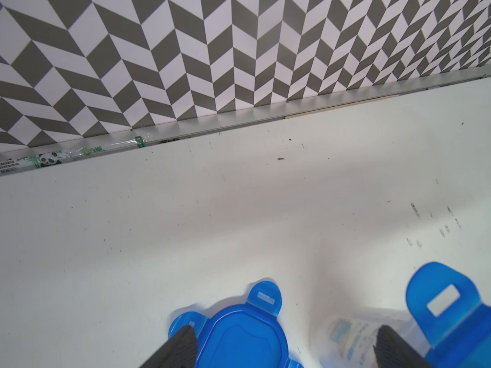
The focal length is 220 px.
**Which way, up or down in its own camera frame, should the end effector shift to point directly at the blue lid at (242, 358)?
(A) down
(B) up**
A

**For alignment with the blue lid at (242, 358), would you move the gripper left or right?
(A) right
(B) left**
B

**How far in front of the end effector tip, along its axis, is the blue lid at (242, 358)?
(A) 5.5 cm
(B) 11.1 cm**
A

